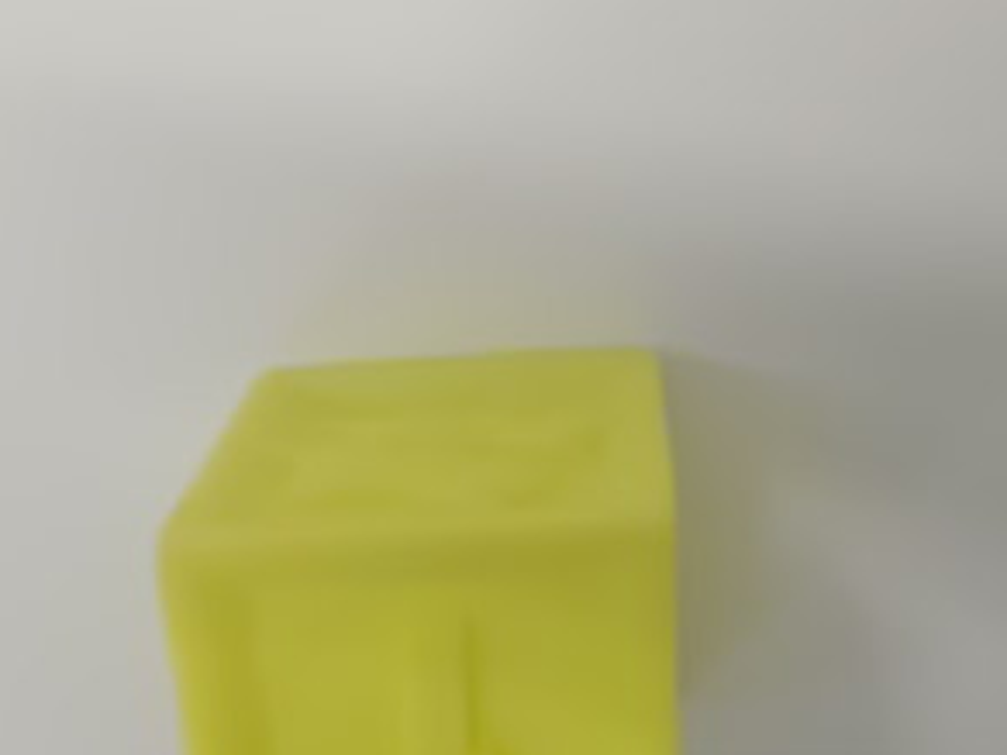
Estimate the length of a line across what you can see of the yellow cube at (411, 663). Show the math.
Physical size ≈ 5.3 cm
Endpoints: (177, 672), (673, 653)
Size in pixels = sqrt((673 - 177)^2 + (672 - 653)^2) = 496 px
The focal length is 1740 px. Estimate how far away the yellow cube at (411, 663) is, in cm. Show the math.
Distance from the camera = focal length * physical size / size in pixels = 1740 * 5.3 / 496 = 18.6 cm
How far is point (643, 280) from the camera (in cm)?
22.9
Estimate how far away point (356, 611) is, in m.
0.185
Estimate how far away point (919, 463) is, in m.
0.236
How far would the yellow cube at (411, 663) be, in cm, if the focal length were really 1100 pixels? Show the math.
Distance from the camera = focal length * physical size / size in pixels = 1100 * 5.3 / 496 = 11.8 cm
